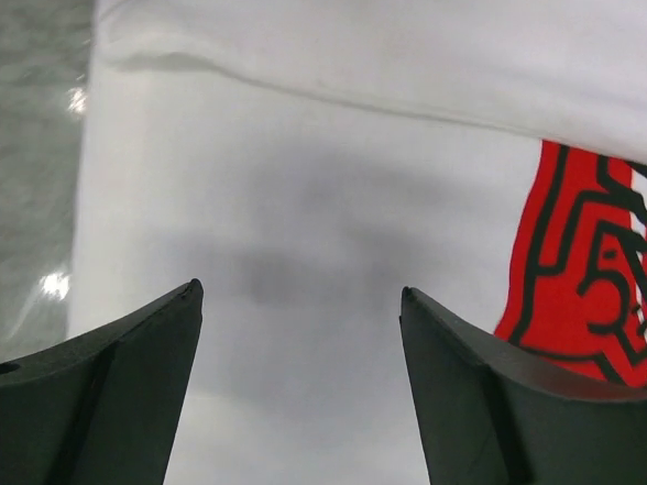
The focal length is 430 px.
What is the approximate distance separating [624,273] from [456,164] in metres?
0.128

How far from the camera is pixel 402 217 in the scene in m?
0.223

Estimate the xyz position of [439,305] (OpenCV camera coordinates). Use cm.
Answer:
(3.4, 1.8, 12.5)

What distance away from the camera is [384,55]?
20.6 centimetres

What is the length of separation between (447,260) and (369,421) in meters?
0.100

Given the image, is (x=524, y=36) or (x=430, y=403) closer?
(x=430, y=403)

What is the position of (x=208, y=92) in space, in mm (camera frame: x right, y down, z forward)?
(-52, -68, 194)

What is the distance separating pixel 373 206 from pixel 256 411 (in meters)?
0.124

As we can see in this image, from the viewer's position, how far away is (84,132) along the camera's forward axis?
188mm

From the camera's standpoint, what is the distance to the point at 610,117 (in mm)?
234

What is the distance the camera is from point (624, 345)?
0.262 metres

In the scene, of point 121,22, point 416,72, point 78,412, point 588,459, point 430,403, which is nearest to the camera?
point 588,459

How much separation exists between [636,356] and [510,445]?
0.262 meters

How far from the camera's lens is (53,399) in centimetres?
6.7

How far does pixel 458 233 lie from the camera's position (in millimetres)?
230

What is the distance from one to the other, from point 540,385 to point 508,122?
0.189 metres

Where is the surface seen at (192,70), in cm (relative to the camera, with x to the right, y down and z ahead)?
(-5.9, -7.7, 19.1)

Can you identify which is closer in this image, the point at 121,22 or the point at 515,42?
the point at 121,22

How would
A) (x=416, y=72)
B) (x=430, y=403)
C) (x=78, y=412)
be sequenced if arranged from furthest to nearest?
(x=416, y=72)
(x=430, y=403)
(x=78, y=412)

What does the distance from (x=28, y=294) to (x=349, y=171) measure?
0.162m

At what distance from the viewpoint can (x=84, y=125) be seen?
0.187m

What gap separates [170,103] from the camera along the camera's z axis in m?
0.192

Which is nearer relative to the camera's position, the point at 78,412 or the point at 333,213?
the point at 78,412
